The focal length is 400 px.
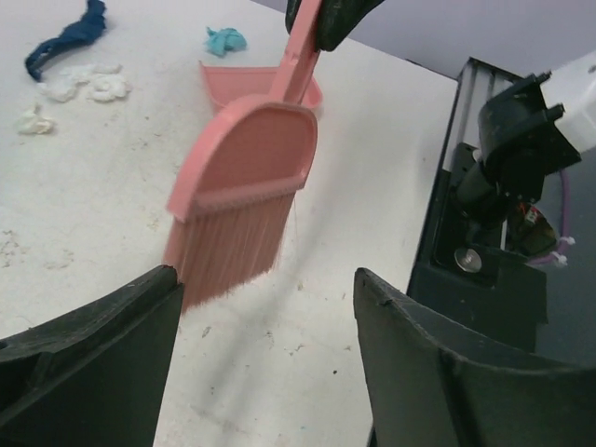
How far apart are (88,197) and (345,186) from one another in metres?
0.271

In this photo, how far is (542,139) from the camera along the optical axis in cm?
35.2

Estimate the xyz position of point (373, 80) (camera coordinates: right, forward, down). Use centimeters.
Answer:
(10.8, 58.4, -20.5)

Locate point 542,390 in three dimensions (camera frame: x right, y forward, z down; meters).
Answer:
(0.027, 0.045, 0.018)

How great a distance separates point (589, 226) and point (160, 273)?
21.72 inches

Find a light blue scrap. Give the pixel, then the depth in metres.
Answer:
(224, 40), 0.542 metres

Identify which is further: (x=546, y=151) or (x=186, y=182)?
(x=546, y=151)

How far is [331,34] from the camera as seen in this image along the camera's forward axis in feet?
0.589

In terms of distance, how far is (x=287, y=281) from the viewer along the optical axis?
383mm

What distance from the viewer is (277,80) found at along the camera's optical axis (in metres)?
0.183

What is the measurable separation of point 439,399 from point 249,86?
0.506m

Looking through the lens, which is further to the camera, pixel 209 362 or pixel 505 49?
pixel 505 49

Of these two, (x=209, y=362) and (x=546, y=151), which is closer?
(x=209, y=362)

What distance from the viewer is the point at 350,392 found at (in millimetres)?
338

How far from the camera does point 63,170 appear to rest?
0.399 meters

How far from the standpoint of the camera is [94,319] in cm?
8.8

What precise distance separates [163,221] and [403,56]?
0.503 metres

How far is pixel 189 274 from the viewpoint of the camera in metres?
0.184
